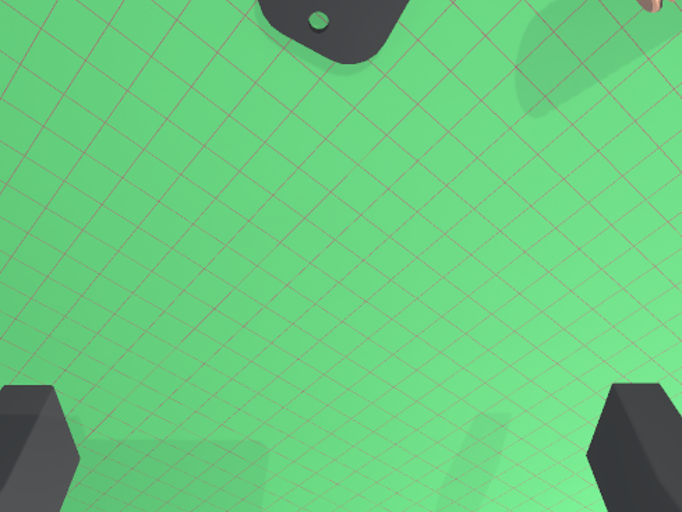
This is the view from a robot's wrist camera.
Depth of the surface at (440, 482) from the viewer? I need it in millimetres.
215 mm.
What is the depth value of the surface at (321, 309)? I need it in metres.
0.170 m.
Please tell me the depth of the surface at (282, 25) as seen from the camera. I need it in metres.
0.124 m.
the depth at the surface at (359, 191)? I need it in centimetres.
14.9 cm.
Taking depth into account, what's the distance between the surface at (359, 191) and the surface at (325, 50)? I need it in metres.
0.034 m.
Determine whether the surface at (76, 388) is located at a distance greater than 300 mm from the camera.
No.
